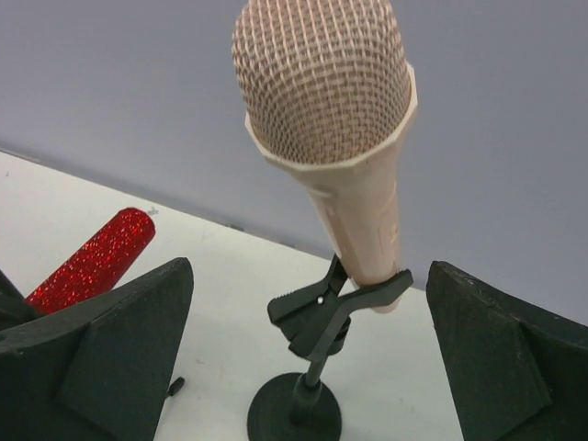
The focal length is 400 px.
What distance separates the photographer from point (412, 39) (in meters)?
0.344

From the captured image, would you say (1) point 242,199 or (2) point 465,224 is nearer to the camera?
(2) point 465,224

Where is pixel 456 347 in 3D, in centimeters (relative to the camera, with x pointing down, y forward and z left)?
(3.9, 11.9, -5.0)

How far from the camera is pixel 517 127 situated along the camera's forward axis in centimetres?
37.0

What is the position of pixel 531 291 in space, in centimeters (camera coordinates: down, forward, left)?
(9.9, 53.1, -32.9)

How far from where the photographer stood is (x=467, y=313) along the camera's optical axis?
0.363ft

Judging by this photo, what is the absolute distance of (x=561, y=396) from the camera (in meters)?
0.067

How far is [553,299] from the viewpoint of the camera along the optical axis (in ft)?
1.732

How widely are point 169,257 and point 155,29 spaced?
305mm

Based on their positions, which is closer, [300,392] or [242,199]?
[300,392]

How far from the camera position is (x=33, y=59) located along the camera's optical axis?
52.4 cm

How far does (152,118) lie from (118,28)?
116mm

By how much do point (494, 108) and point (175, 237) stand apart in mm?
464

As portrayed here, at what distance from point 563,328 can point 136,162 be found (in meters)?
0.620

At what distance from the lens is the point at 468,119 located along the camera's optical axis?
38.2 cm

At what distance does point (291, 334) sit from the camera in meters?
0.229

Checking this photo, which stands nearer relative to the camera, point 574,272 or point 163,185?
point 574,272
